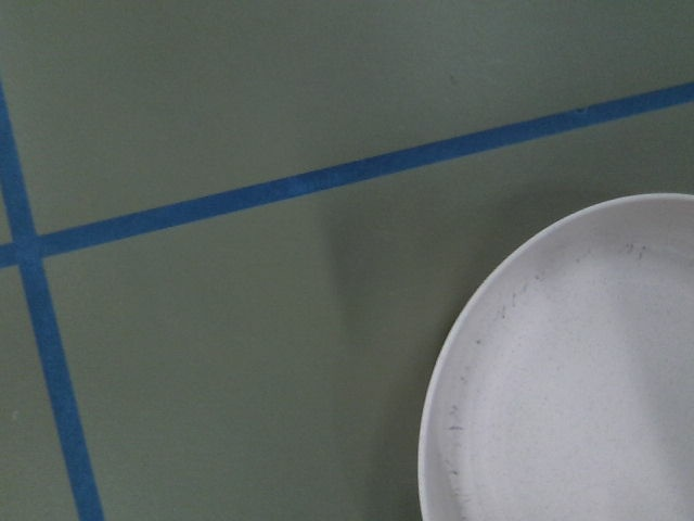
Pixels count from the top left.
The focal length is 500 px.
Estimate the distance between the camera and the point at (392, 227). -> 0.234 m
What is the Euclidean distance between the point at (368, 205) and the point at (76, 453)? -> 0.166 m
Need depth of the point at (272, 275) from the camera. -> 0.227 m
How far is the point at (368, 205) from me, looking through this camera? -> 0.234 m
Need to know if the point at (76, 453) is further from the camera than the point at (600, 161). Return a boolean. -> false
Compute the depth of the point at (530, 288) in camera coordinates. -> 0.230 m
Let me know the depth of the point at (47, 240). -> 0.217 m
